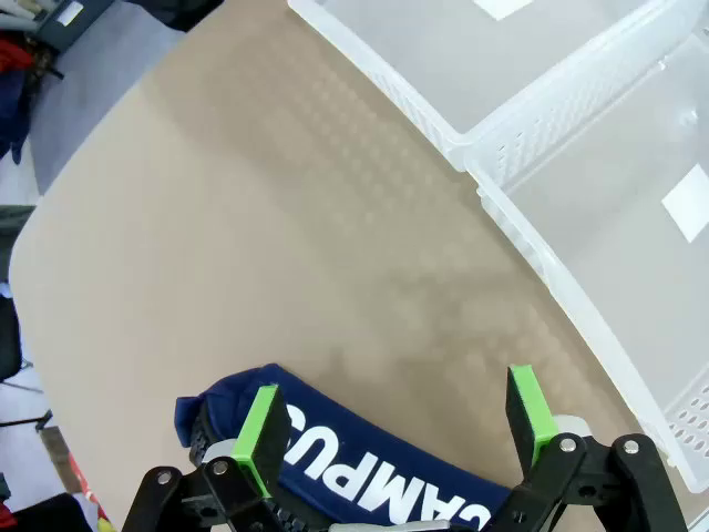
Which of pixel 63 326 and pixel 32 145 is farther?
pixel 32 145

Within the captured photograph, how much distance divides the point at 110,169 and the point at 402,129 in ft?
0.884

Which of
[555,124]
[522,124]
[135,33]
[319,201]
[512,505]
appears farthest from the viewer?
[135,33]

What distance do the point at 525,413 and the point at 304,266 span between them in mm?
185

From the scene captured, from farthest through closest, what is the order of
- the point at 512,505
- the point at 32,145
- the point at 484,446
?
the point at 32,145 → the point at 484,446 → the point at 512,505

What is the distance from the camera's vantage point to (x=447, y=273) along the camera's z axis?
0.797 ft

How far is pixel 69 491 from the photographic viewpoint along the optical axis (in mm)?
1173

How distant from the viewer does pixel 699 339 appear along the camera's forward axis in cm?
19.6

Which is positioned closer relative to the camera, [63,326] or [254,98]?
[254,98]

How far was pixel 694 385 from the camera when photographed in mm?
192

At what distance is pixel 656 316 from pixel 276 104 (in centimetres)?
30.6

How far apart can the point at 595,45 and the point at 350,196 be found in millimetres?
178

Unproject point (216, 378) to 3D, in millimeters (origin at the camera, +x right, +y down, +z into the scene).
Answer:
(-101, 76, 273)

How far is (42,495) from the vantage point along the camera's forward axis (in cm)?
144.9

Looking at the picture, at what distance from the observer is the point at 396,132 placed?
0.260 m

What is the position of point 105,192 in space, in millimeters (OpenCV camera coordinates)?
(-232, -75, 319)

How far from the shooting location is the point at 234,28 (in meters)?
0.305

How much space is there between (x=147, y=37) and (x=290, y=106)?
194.5cm

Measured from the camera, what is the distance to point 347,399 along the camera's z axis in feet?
0.818

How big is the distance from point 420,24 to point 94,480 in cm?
49.3

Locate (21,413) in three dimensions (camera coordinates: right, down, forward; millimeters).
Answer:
(-1791, 756, 1520)

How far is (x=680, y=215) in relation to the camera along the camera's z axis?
20.7 cm

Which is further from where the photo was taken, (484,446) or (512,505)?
(484,446)
